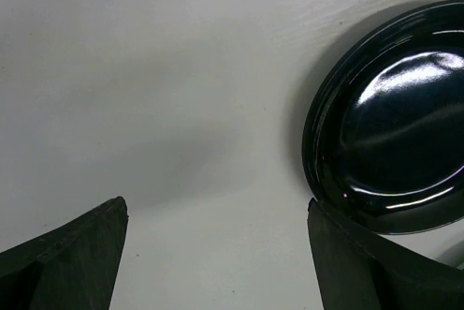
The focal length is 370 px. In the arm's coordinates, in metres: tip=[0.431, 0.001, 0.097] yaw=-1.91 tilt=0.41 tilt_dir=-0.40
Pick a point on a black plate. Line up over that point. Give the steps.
Black plate: pixel (415, 136)
Where the gripper would land: (218, 130)
Error right in the image ≈ 0.122 m
Error up in the image ≈ -0.005 m
Image right, in the arm's axes = (cos(yaw), sin(yaw)) = (cos(-1.91), sin(-1.91)) = (-0.333, -0.943)
Image up, in the arm's axes = (-sin(yaw), cos(yaw)) = (0.943, -0.333)
Move = error right × image right + error up × image up = 0.122 × (-0.333, -0.943) + (-0.005) × (0.943, -0.333) = (-0.045, -0.113) m
New position = tip + move = (0.431, 0.001) + (-0.045, -0.113) = (0.386, -0.112) m
Length of the move = √((-0.045)² + (-0.113)²) = 0.122 m
Lined up before moving (within 0.02 m)? 0.122 ≥ 0.02, so no
